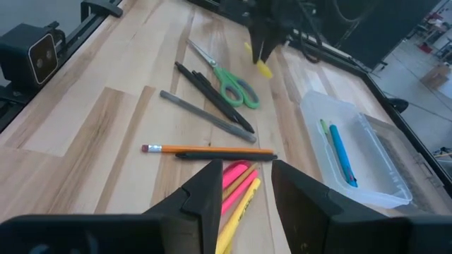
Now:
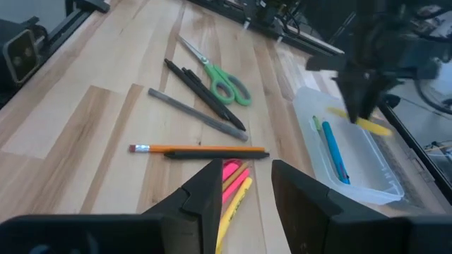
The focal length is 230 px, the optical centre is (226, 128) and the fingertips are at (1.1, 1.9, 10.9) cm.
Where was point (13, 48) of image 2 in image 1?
[35, 51]
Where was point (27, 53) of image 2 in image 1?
[48, 56]
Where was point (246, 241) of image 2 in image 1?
[255, 240]
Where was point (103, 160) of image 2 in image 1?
[117, 159]
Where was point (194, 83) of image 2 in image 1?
[204, 86]
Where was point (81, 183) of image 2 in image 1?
[97, 182]
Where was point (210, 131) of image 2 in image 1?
[219, 133]
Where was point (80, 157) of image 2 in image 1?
[96, 156]
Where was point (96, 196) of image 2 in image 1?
[111, 194]
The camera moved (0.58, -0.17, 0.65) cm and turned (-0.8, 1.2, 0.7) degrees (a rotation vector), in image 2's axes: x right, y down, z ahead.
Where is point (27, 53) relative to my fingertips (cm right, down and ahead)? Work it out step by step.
Same point in image 1: (48, 56)
Lens distortion: small, but the point shifts too little to triangulate reliably
Depth by eye ~ 22.8 cm
Right of the camera ~ -20.0 cm
Down from the camera ~ -7.5 cm
From the fingertips = (right, down, depth) - fingertips = (-20.0, -7.5, 22.8) - (1.1, 1.9, 10.9) = (-21.1, -9.4, 11.9) cm
Between the fingers? no
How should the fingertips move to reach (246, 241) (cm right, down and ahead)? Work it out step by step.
Same point in image 1: (255, 240)
Lens distortion: small
Corrected for the turn = (255, 240) rotated by (0.8, -1.2, -0.7) degrees = (251, 235)
Shift in y = 235 - 241 = -6 px, too small to triangulate
Depth by eye ~ 22.8 cm
Right of the camera = (x - centre x) * depth / focal length = (246 - 226) * 22.8 / 230 = 2.0 cm
Down from the camera = (y - centre y) * depth / focal length = (241 - 128) * 22.8 / 230 = 11.2 cm
From the fingertips = (right, down, depth) - fingertips = (2.0, 11.2, 22.8) - (1.1, 1.9, 10.9) = (0.9, 9.3, 11.9) cm
Between the fingers? no
